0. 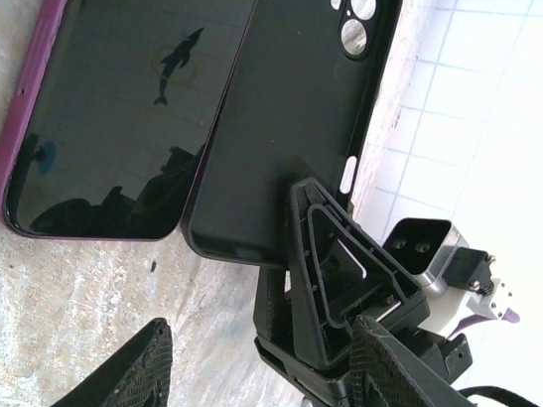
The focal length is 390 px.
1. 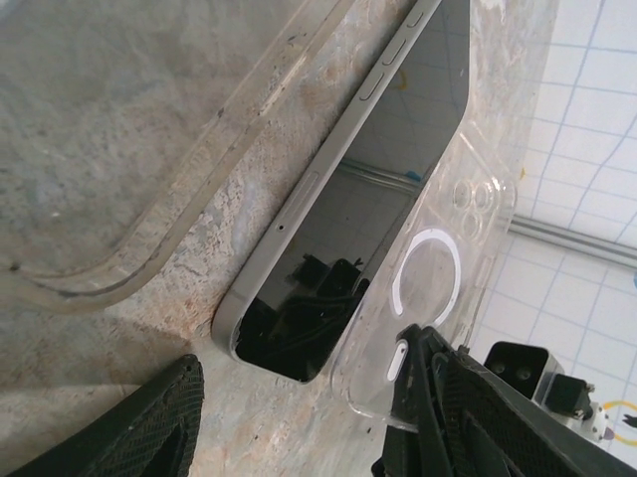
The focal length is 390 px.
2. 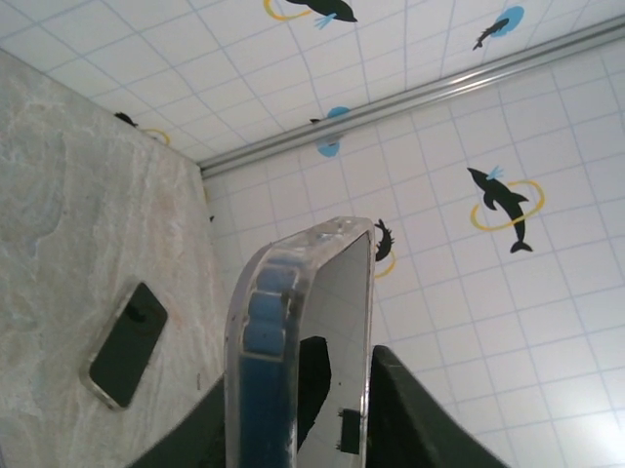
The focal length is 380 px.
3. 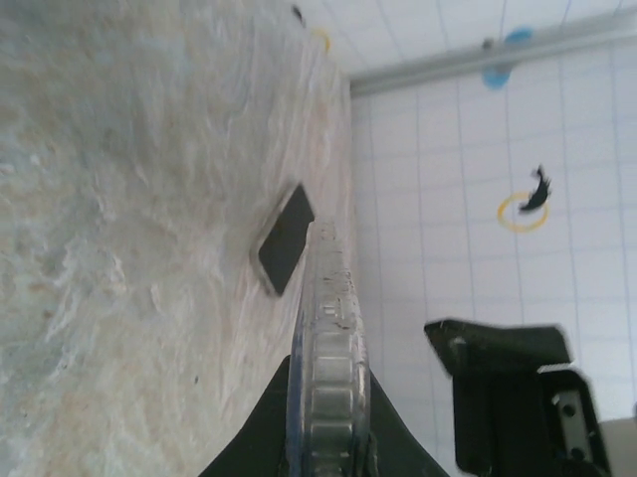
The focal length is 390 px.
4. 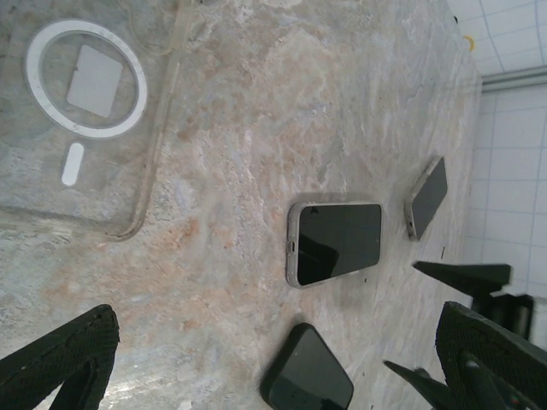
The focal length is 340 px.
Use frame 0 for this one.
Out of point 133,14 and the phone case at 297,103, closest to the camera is point 133,14.
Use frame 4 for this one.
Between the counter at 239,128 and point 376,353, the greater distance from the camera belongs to point 376,353.
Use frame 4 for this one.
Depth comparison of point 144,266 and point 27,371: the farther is point 144,266.
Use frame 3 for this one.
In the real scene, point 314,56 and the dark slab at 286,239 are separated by 0.33 meters, point to point.
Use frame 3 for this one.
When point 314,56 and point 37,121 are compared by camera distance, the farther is point 314,56.
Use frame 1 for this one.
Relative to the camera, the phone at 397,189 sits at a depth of 0.16 meters.
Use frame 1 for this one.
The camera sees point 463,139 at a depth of 0.25 meters.
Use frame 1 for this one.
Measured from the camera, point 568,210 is 0.73 meters away.
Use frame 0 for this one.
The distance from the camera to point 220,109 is 0.15 meters.
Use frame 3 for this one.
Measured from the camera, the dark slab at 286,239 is 0.46 meters away.
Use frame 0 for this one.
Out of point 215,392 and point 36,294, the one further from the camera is point 215,392.
